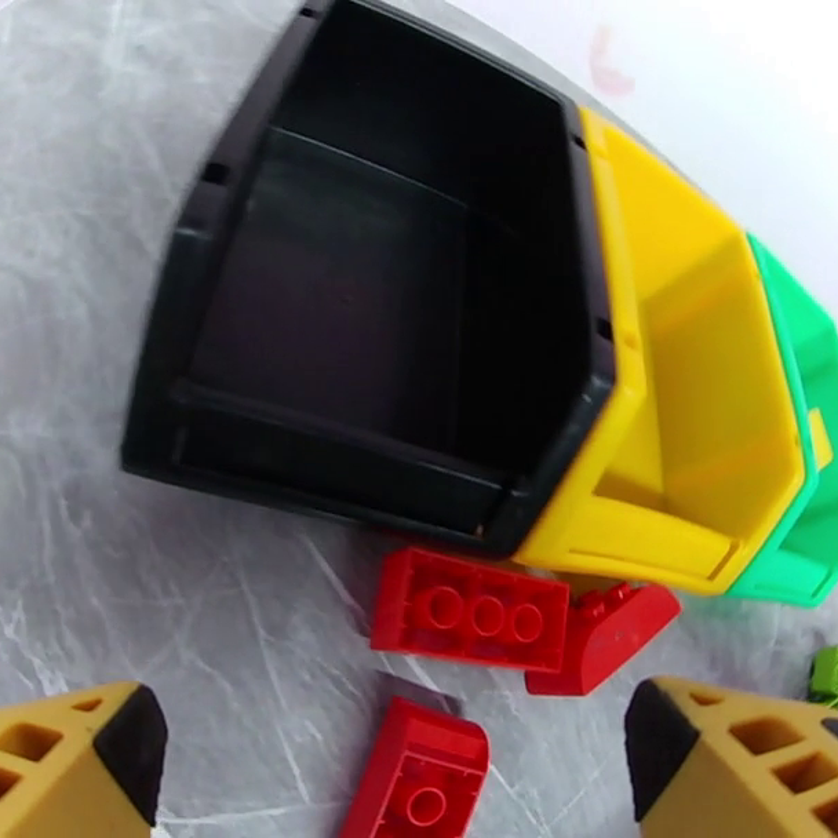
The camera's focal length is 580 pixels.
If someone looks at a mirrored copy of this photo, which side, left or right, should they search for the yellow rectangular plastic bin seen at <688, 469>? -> left
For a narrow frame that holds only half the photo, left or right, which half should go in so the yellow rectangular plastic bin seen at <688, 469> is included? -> right
